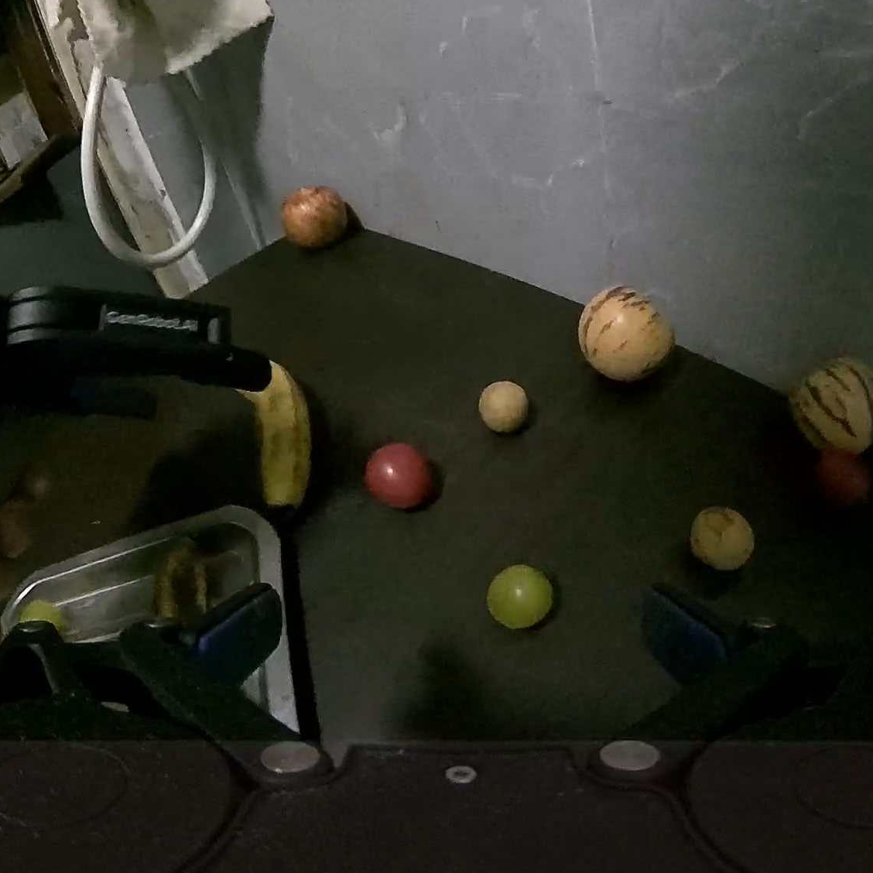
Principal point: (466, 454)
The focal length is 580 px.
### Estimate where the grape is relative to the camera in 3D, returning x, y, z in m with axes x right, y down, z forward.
[0.022, 0.057, 0.225]

